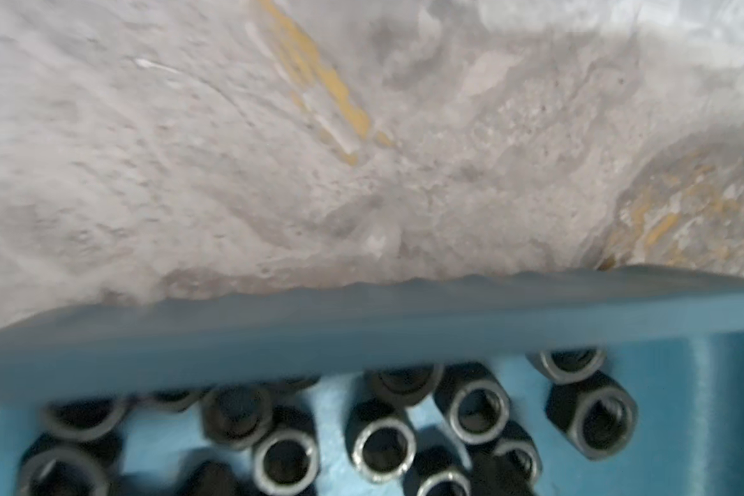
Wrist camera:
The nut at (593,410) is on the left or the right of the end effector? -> right
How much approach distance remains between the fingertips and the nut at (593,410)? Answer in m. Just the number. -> 0.028
